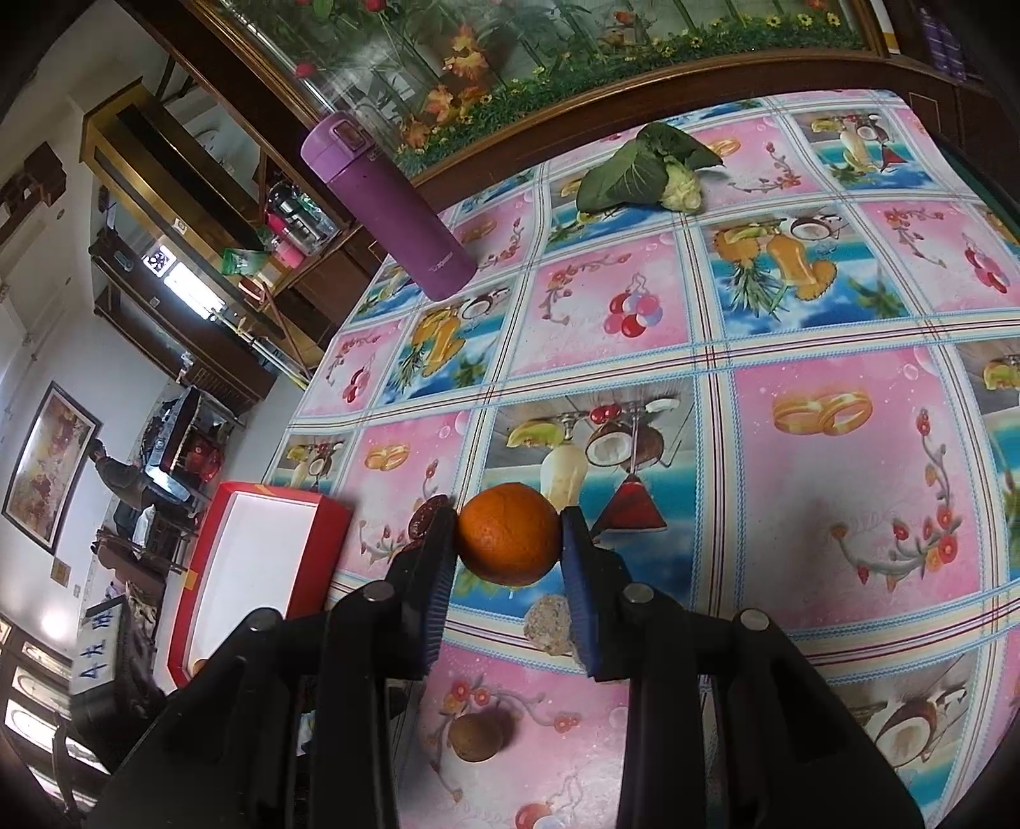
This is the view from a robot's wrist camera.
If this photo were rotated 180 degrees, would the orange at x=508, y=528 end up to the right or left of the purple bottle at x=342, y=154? left
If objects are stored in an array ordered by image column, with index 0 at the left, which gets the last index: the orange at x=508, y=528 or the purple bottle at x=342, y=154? the orange
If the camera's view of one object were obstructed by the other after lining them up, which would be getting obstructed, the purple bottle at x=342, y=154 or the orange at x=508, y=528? the purple bottle
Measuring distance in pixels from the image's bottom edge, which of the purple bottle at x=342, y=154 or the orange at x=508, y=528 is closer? the orange
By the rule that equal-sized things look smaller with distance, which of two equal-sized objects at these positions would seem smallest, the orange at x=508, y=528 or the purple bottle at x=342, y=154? the purple bottle
